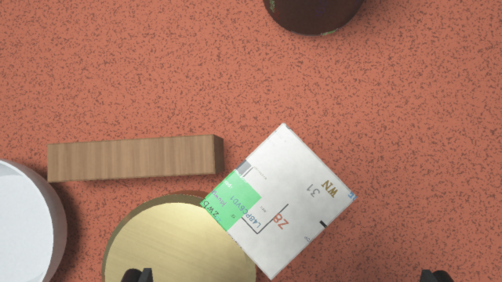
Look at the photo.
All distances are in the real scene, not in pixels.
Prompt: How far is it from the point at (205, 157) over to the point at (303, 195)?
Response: 68 millimetres.

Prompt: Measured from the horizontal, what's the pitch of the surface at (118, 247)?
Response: 0 deg.

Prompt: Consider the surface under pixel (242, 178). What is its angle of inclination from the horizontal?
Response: 0 deg.

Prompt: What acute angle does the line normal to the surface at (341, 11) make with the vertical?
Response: 90 deg.

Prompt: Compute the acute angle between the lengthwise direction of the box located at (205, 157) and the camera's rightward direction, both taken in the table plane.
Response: 3 deg.

